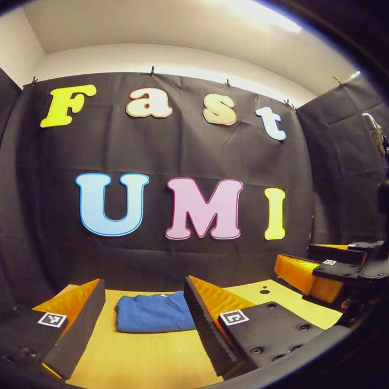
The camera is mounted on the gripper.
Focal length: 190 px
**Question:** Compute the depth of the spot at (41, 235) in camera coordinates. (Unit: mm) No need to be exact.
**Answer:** 573 millimeters

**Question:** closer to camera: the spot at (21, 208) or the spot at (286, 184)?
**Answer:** the spot at (21, 208)

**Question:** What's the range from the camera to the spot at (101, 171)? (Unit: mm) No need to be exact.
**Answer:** 679 millimeters

